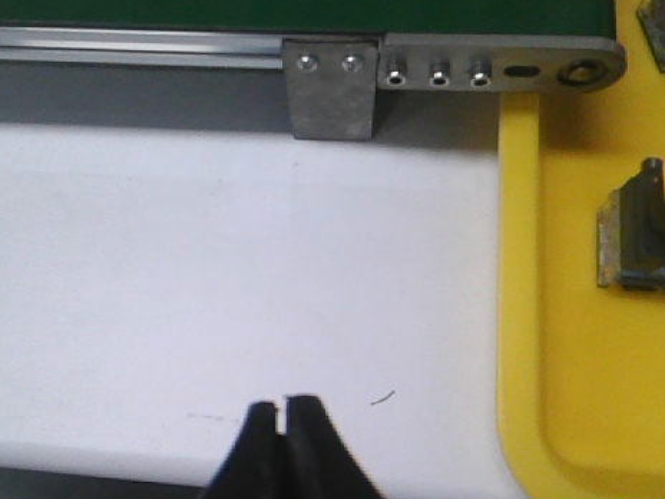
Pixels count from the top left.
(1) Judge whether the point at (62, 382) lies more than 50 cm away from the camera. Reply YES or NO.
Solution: NO
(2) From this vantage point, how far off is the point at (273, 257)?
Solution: Depth: 28.8 cm.
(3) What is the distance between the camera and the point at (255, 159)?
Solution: 30.3 cm, roughly.
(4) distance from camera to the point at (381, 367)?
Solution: Estimated at 27.3 cm.
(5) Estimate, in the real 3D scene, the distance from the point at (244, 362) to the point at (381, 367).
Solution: Just about 5.3 cm.
